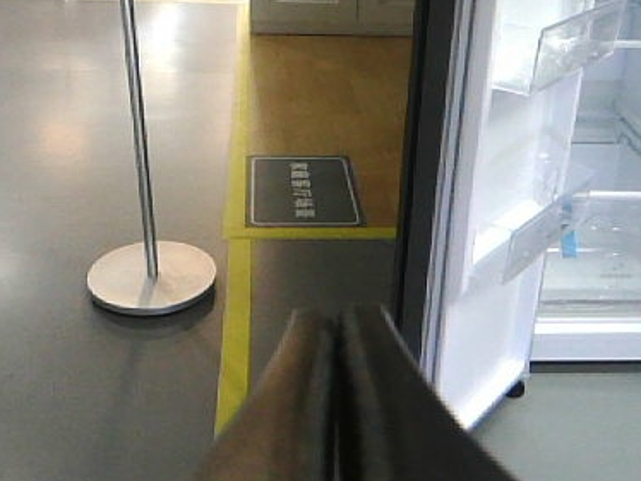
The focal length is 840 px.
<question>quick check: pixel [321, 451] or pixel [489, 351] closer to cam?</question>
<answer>I'd say pixel [321, 451].</answer>
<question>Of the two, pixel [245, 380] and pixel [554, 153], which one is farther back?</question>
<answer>Farther: pixel [245, 380]</answer>
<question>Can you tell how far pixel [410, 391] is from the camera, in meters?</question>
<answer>Looks like 0.09 metres.</answer>
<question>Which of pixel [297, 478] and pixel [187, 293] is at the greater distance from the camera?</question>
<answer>Pixel [187, 293] is further away.</answer>
